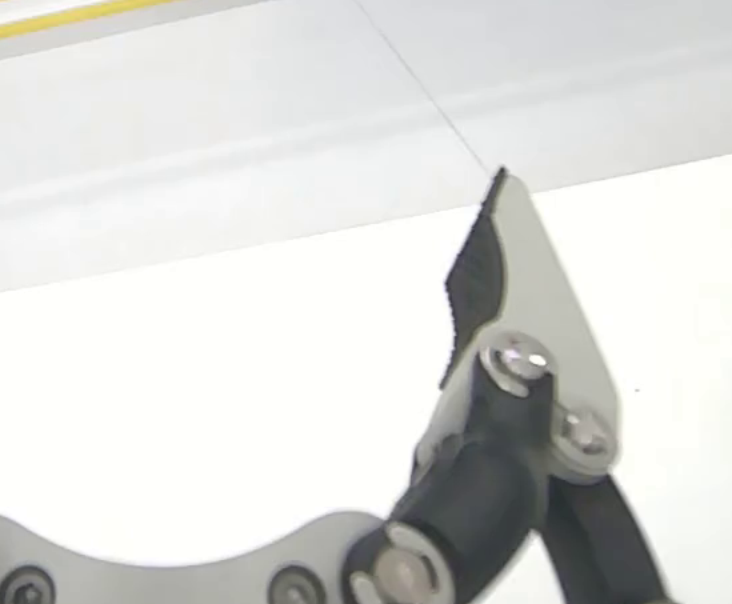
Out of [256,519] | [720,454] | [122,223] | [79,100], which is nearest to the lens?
[256,519]

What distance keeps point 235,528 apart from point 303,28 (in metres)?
1.573

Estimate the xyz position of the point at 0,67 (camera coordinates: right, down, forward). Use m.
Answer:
(-1.037, -0.655, 1.589)

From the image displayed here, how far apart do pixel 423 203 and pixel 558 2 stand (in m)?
0.824

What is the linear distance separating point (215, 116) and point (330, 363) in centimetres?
120.3

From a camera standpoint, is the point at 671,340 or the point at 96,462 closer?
the point at 96,462

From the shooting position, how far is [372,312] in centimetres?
44.5

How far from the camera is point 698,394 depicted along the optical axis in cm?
42.4

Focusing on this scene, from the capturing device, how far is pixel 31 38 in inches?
65.16

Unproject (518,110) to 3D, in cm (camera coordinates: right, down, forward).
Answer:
(34.3, -42.7, 150.1)

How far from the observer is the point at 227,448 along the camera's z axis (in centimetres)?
38.4

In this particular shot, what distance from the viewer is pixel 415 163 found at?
140.2 cm

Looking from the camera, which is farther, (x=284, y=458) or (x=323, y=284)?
(x=323, y=284)

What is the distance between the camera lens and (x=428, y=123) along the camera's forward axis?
1.473 metres

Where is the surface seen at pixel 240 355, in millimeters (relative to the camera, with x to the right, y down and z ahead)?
(-78, 35, 418)

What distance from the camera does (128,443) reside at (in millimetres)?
380

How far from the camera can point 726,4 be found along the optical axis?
5.696 feet

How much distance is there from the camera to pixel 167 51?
1.620m

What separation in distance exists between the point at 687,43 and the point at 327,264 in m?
1.540

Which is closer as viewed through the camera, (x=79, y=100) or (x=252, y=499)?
(x=252, y=499)

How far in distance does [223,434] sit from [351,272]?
143mm

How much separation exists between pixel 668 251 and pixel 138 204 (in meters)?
1.099

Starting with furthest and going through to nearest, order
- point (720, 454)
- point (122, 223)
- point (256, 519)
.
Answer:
point (122, 223), point (720, 454), point (256, 519)
